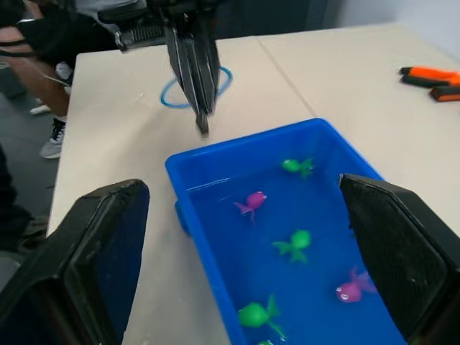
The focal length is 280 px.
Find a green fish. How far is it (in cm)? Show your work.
Pixel: (300, 240)
Opposite edges: (274, 242), (305, 247)
Apparent size = √((305 − 274)² + (247 − 242)²) = 31 px
Actual size ≈ 3.3 cm
Distance from the camera = focal length × actual size ÷ apparent size = 280 × 3.3 ÷ 31 = 29.8 cm
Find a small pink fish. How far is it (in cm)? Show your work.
Pixel: (256, 199)
Opposite edges: (242, 213), (265, 196)
Apparent size = √((265 − 242)² + (213 − 196)²) = 29 px
Actual size ≈ 3.4 cm
Distance from the camera = focal length × actual size ÷ apparent size = 280 × 3.4 ÷ 29 = 32.8 cm
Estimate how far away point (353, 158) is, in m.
0.31
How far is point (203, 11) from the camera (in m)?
0.18
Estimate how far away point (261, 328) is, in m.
0.24
